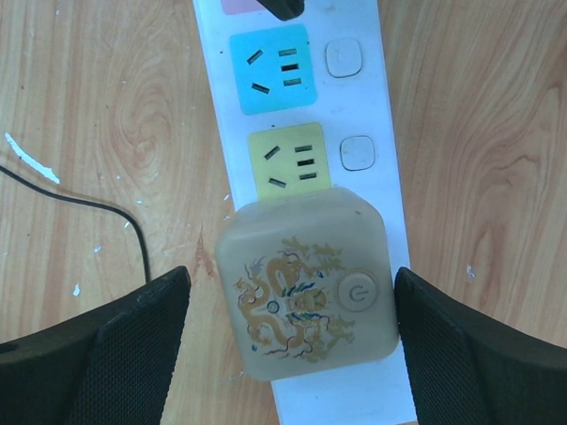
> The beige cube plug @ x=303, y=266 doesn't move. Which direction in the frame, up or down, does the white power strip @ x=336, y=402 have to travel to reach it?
up
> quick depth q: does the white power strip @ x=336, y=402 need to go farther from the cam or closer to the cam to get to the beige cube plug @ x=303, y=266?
closer
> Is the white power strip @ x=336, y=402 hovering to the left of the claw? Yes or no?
no
